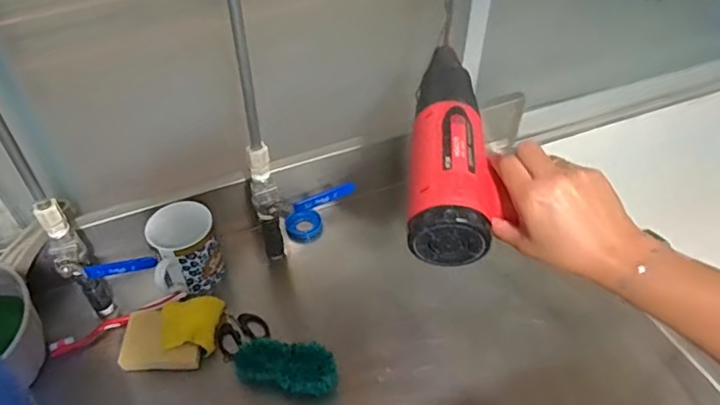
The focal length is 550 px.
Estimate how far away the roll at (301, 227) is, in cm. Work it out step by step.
Edge pixels: (284, 227), (323, 227)
Real span ~ 5.9 cm
Span in pixels = 323 - 284 = 39 px
Distance from the camera = focal length * real span / span in pixels = 550 * 5.9 / 39 = 83.2 cm
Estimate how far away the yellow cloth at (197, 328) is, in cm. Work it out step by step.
Edge pixels: (160, 312), (225, 312)
Real span ~ 8.3 cm
Span in pixels = 225 - 160 = 65 px
Distance from the camera = focal length * real span / span in pixels = 550 * 8.3 / 65 = 70.2 cm
